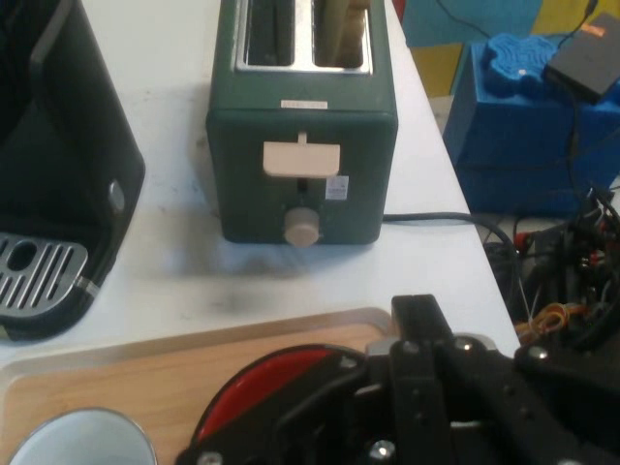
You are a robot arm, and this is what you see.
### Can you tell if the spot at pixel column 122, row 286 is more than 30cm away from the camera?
Yes

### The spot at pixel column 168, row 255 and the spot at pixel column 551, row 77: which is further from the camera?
The spot at pixel column 551, row 77

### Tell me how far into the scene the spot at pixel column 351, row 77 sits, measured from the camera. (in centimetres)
Roughly 40.2cm

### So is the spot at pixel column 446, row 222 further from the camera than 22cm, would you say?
Yes

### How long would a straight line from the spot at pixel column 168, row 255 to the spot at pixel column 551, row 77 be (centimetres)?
Roughly 73.6cm

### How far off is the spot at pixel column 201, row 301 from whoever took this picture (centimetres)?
Roughly 48.0cm

